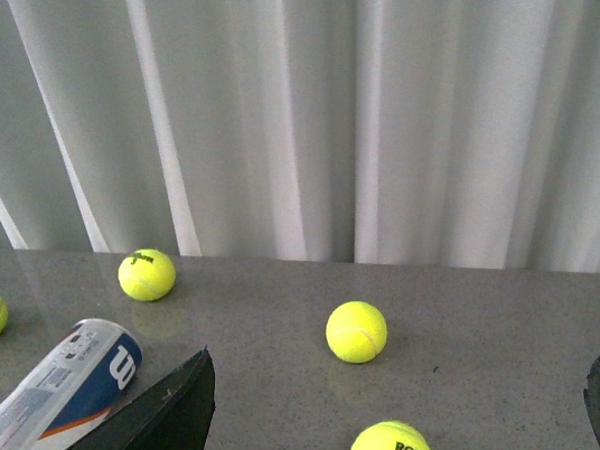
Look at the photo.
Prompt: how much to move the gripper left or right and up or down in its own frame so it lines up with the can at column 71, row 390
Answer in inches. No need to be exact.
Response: 10 left, then 8 down

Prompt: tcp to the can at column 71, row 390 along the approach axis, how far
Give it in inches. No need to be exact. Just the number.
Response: 8

